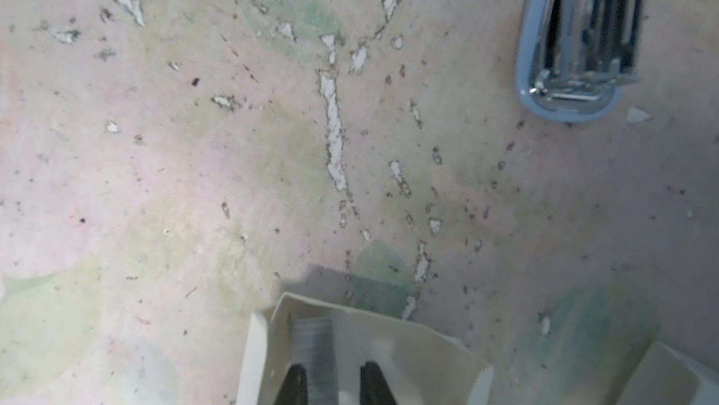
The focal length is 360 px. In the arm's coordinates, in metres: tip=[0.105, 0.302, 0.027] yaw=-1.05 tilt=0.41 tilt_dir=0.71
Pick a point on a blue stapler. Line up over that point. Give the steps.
Blue stapler: at (586, 7)
Where the gripper would land: (328, 354)
Error right in the picture ~ 0.065 m
Error up in the picture ~ 0.089 m
Picture right, in the arm's axes = (cos(yaw), sin(yaw)) = (cos(-1.05), sin(-1.05)) = (0.498, -0.867)
Picture up, in the arm's axes = (-sin(yaw), cos(yaw)) = (0.867, 0.498)
Move = error right * picture right + error up * picture up = 0.065 * (0.498, -0.867) + 0.089 * (0.867, 0.498) = (0.110, -0.012) m
Target = tip + move = (0.105, 0.302) + (0.110, -0.012) = (0.215, 0.290) m
Length of the move = sqrt(0.110**2 + (-0.012)**2) = 0.111 m
Lined up already (within 0.02 m)? 0.111 >= 0.02, so no
